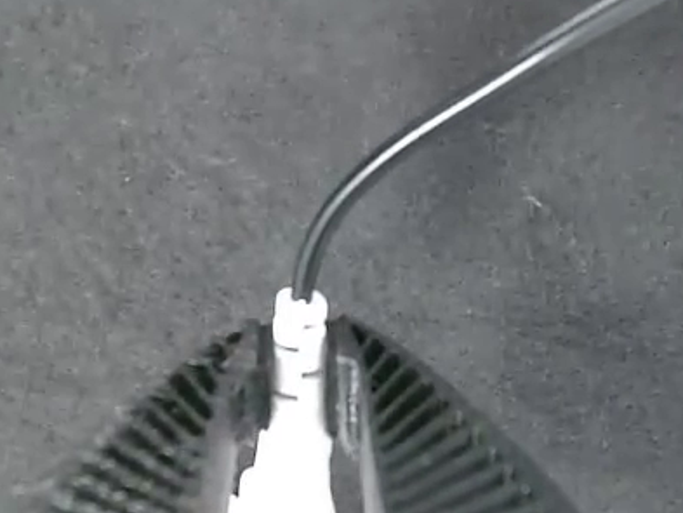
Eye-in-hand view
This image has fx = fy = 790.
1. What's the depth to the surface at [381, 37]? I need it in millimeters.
163 millimeters
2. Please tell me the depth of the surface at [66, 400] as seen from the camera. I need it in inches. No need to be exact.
8 inches
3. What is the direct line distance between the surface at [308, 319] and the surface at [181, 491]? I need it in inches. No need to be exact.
2 inches
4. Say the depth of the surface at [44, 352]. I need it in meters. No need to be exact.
0.20 meters
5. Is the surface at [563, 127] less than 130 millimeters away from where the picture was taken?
no
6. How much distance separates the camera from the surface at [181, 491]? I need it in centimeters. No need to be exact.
9 centimeters
